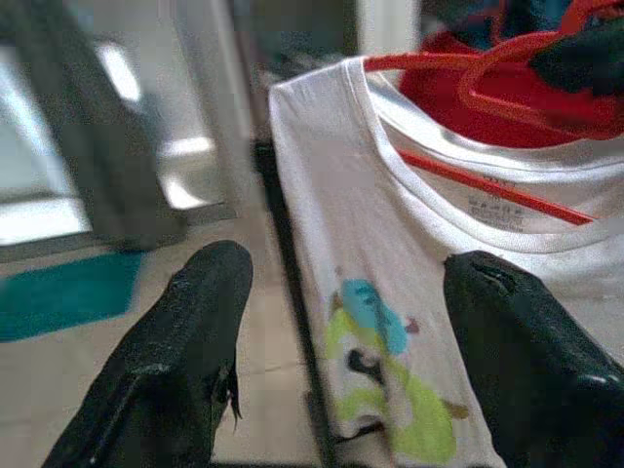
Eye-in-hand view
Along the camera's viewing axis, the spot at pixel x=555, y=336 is 64 mm out.
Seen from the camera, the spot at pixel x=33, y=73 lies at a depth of 965 mm.
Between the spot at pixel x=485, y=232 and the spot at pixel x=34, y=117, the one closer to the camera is the spot at pixel x=485, y=232.
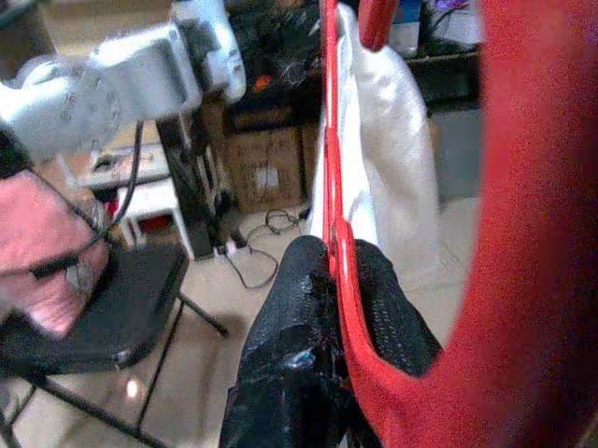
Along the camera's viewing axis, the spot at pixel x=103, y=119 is 247 mm out.
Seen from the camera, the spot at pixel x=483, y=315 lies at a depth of 52 mm.
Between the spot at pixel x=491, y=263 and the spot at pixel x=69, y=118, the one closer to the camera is the spot at pixel x=491, y=263.
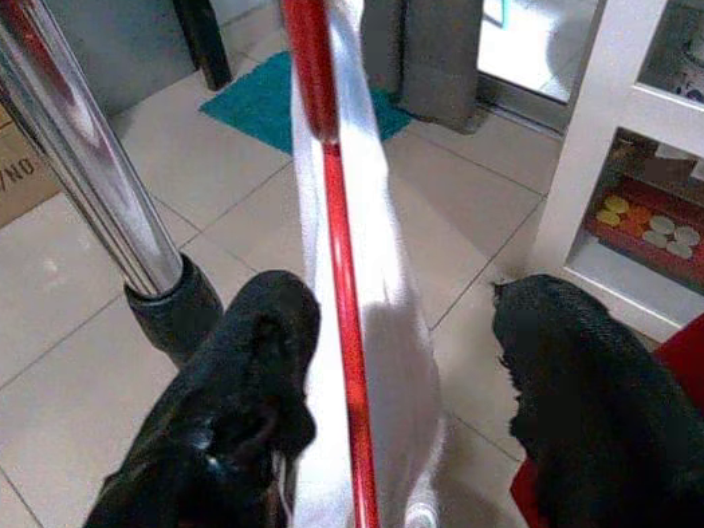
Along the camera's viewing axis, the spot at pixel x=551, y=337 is 80 mm out.
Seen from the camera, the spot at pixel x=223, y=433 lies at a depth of 64 mm.
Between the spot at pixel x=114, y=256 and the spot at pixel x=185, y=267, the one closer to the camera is the spot at pixel x=114, y=256.
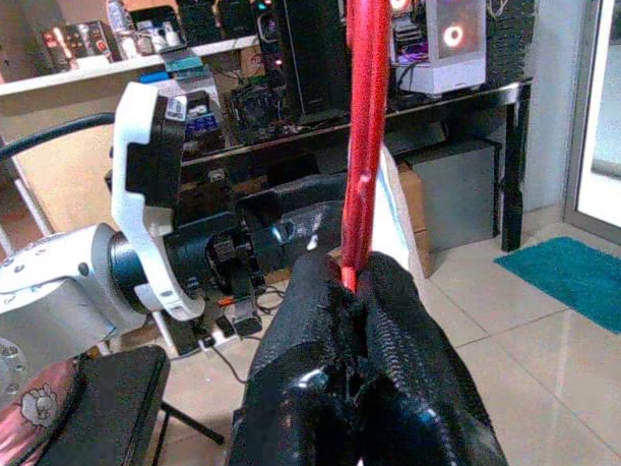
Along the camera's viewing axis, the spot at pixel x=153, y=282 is 197 mm out.
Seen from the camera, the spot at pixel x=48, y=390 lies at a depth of 816 mm.
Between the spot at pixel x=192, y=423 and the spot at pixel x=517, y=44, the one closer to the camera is the spot at pixel x=192, y=423.
